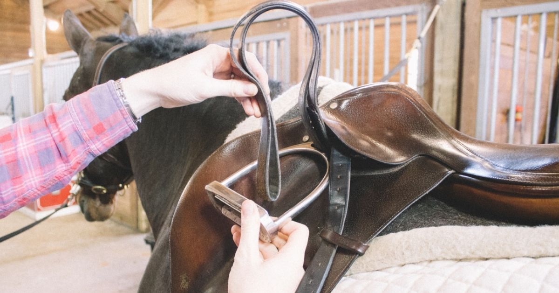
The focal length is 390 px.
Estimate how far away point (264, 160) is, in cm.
65.1
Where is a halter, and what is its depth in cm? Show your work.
Pixel: (105, 154)
Endpoints: (105, 193), (109, 49)
Size in the image = sqrt((109 - 105)^2 + (193 - 49)^2) = 144 px
Actual size: about 51.0 cm
Depth = focal length * actual size / size in the image = 390 * 51.0 / 144 = 138.1 cm
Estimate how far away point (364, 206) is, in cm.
69.5
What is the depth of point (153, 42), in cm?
112.1
